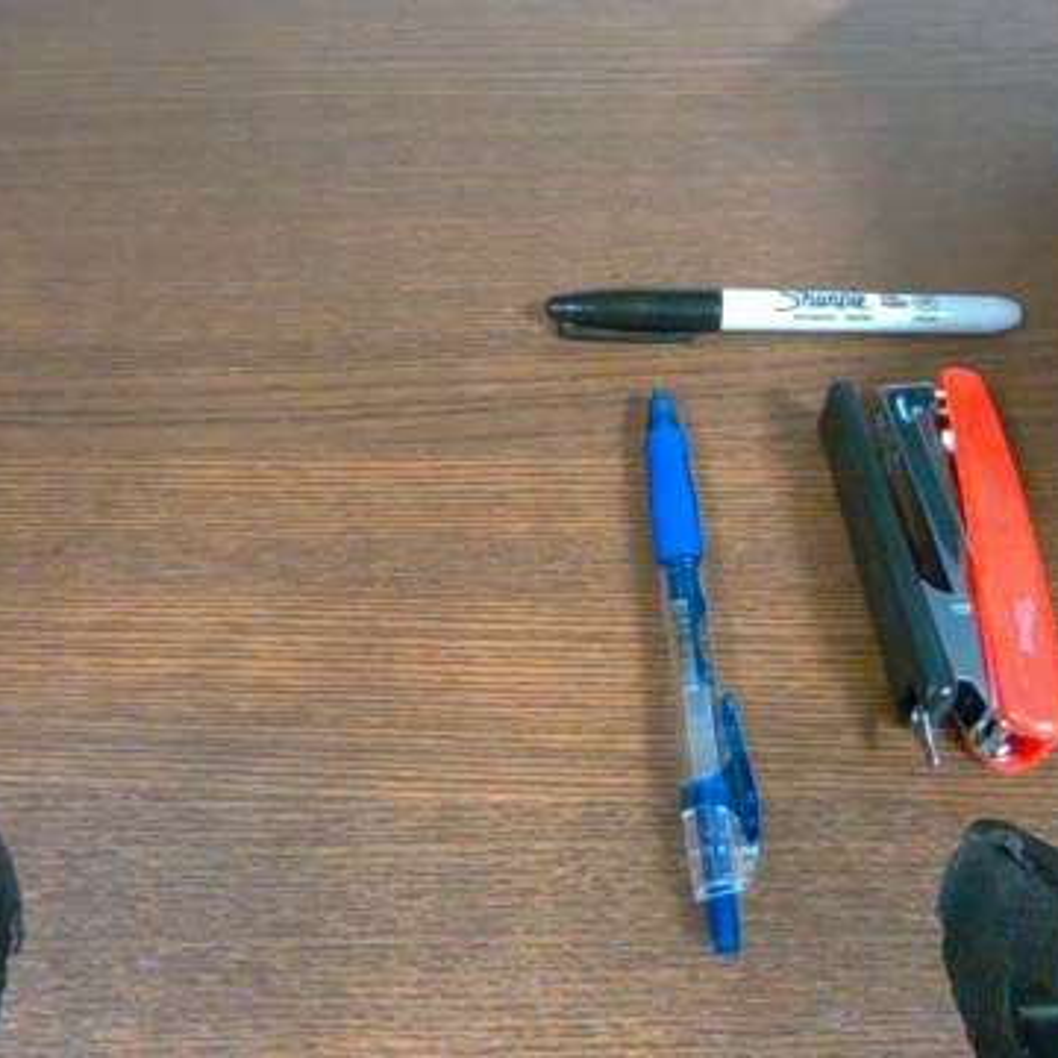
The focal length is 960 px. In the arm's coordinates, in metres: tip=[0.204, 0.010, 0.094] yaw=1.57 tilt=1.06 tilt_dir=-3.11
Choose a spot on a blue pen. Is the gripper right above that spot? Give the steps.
Blue pen: pixel (718, 780)
Going straight down, the gripper lands at: (510, 1025)
Gap right in the image ≈ 0.044 m
Gap up in the image ≈ 0.045 m
Image right, in the arm's axes = (cos(yaw), sin(yaw)) = (cos(1.57), sin(1.57)) = (0.001, 1.000)
Image up, in the arm's axes = (-sin(yaw), cos(yaw)) = (-1.000, 0.001)
Move = gap right × image right + gap up × image up = 0.044 × (0.001, 1.000) + 0.045 × (-1.000, 0.001) = (-0.045, 0.044) m
Target = tip + move = (0.204, 0.010) + (-0.045, 0.044) = (0.159, 0.054) m
Distance to move = √((-0.045)² + 0.044²) = 0.063 m
Lined up (within 0.02 m)? 0.063 ≥ 0.02, so no
